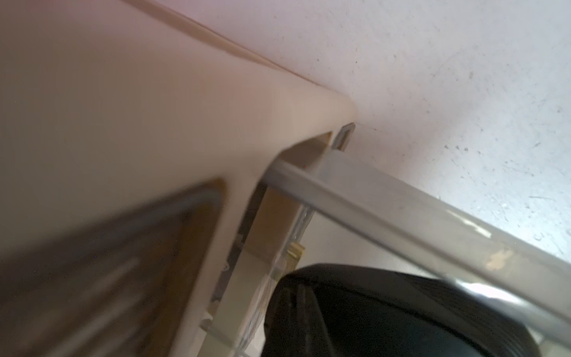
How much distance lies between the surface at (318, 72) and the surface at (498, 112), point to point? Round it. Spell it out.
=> Twelve centimetres.
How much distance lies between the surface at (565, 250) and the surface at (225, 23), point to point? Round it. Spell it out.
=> Twenty-eight centimetres.
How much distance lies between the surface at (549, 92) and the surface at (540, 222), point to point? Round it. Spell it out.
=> Eight centimetres.
